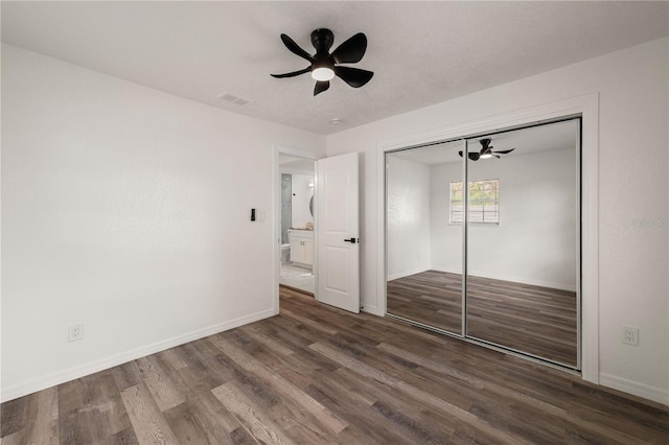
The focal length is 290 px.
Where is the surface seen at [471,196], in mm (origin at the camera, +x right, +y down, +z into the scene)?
(1460, -272, 3076)

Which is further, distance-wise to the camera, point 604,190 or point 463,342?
point 463,342

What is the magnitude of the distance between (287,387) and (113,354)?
5.38ft

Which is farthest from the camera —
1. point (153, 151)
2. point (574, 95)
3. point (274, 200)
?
point (274, 200)

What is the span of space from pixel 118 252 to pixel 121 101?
1.35m

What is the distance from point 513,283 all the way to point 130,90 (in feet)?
14.1

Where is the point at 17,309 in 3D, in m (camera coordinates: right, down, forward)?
(-2.34, 0.64, 2.14)

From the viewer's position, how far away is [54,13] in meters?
1.76

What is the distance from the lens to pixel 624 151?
2158 mm

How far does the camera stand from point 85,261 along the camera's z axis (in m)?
2.43

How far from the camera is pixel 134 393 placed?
2178 mm

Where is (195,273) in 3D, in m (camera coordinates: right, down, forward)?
(-1.49, 0.54, 3.11)

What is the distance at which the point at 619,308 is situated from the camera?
2199 millimetres

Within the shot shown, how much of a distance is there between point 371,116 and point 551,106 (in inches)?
71.8

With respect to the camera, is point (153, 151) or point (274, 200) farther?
point (274, 200)

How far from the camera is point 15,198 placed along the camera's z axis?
212 cm

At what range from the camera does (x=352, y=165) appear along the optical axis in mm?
3873

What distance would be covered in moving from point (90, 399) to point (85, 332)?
1.92 feet

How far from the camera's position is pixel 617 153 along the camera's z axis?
219 centimetres

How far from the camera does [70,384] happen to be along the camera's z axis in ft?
7.51

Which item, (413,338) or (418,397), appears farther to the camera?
(413,338)

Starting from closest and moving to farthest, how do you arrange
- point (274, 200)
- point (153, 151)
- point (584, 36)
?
point (584, 36) → point (153, 151) → point (274, 200)

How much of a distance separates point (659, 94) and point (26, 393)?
506cm
